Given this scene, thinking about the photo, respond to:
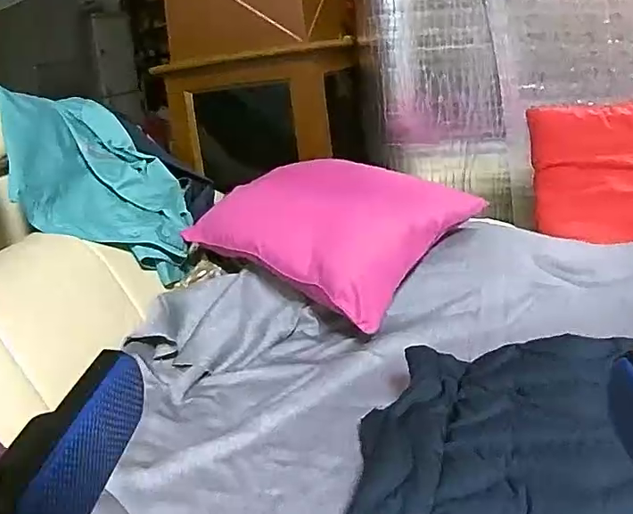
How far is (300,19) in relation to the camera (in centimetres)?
111.7

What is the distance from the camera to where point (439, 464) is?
1.586ft

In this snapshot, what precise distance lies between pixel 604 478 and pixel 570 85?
1.010 m

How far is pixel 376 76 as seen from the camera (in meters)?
1.305

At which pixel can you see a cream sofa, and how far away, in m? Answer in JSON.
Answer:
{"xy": [38, 296], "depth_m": 0.746}

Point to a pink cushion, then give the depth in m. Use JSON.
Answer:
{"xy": [326, 236], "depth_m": 0.848}

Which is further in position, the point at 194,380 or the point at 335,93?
the point at 335,93

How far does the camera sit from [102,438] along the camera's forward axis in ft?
0.319

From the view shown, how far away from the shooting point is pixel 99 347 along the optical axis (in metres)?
0.773

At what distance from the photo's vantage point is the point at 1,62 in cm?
374.1

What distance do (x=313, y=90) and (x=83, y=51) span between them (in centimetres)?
386.7

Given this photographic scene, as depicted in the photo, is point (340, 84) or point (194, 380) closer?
point (194, 380)

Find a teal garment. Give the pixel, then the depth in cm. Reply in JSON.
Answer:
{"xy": [86, 165], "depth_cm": 96.8}

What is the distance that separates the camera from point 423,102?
4.259 feet

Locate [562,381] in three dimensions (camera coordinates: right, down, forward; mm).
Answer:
(256, 138, 532)

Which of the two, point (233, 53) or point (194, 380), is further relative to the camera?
point (233, 53)

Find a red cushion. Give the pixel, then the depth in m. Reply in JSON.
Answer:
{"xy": [620, 169], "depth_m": 1.049}

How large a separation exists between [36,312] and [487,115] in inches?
42.06

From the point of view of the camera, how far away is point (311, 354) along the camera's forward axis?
82.8 centimetres

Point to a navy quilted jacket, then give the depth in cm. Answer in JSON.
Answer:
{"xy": [558, 459], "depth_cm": 44.8}

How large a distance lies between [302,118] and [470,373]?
781mm

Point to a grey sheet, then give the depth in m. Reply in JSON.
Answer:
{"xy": [282, 387], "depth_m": 0.753}

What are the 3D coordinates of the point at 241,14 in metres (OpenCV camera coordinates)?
(-0.180, -0.544, 1.154)
